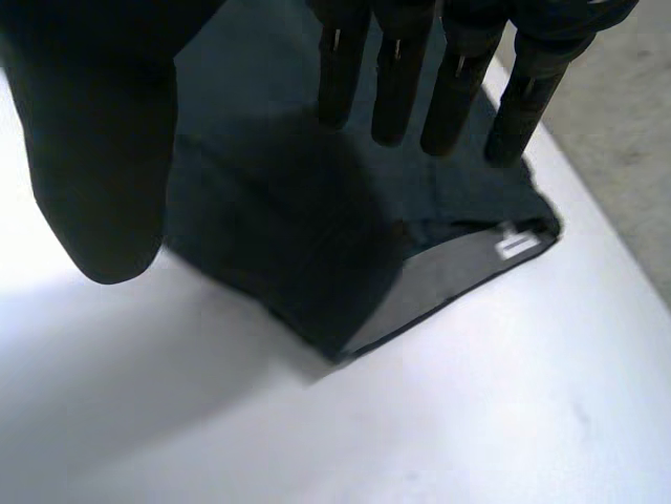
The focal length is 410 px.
(1) Could you check which is nearer to the camera, the small white label @ <516, 245> or the spot at <572, 138>?
Solution: small white label @ <516, 245>
(2) Determine the distance from the small white label @ <516, 245> to the spot at <572, 138>. (in cm) Digits only.
Solution: 36.5
(3) So which is further, the spot at <432, 374> or the spot at <281, 483>?
Solution: spot at <432, 374>
(4) From where the camera sits, does the spot at <212, 265> lie nearer than the spot at <152, 460>?
Solution: No
(5) From the camera's viewpoint, is the spot at <512, 349> closer in than the spot at <637, 248>?
Solution: Yes
(6) how far the spot at <432, 374> from the spot at <512, 349>
(in cm) Digits only.
Solution: 9.8
